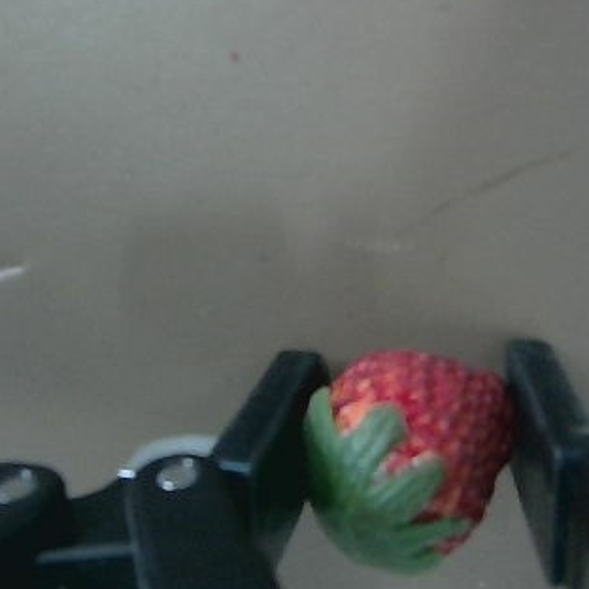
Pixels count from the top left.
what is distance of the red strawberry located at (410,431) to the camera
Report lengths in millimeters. About 128 mm from the camera.
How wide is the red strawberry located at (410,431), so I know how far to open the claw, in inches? Roughly 1.1 in.
